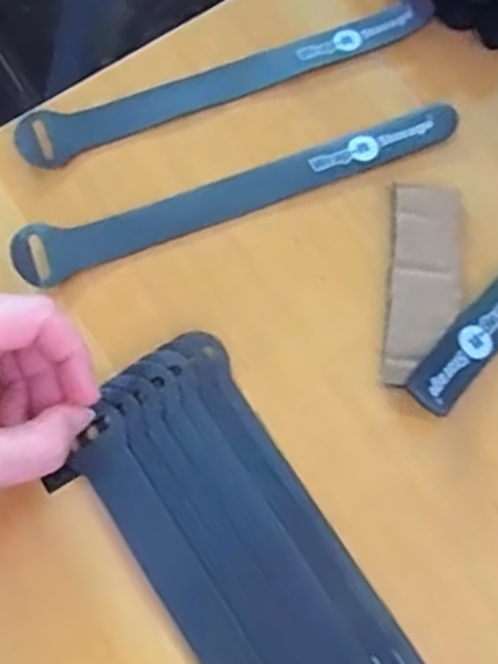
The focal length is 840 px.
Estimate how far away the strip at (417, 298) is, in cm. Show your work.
Opposite edges: (415, 185), (402, 386)
Physical size: about 8.2 cm
Size in the image = sqrt((415 - 402)^2 + (386 - 185)^2) = 201 px
Distance = focal length * physical size / size in the image = 840 * 8.2 / 201 = 34.3 cm
